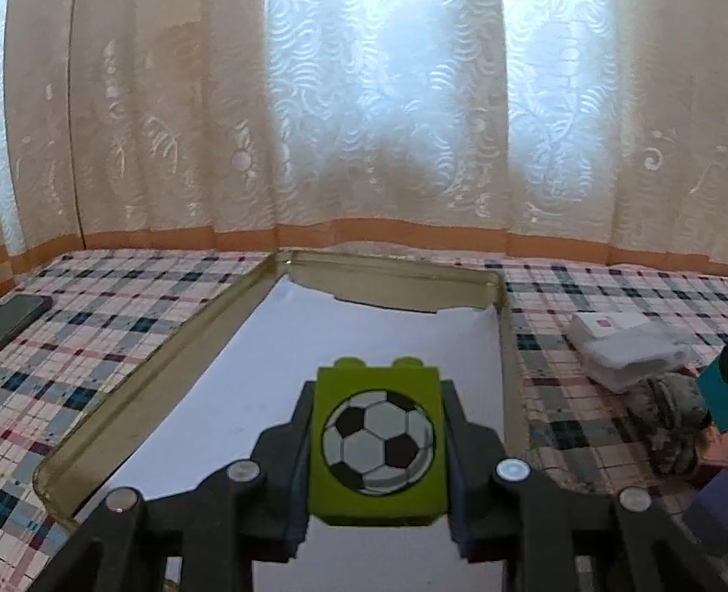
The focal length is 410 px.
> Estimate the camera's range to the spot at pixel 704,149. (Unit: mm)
381 millimeters
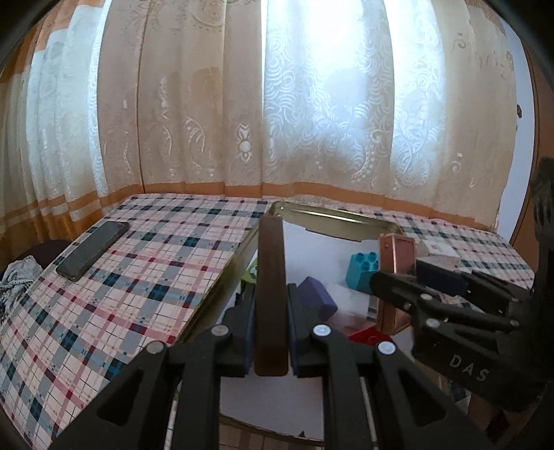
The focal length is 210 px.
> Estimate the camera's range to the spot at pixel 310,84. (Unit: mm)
347 millimeters
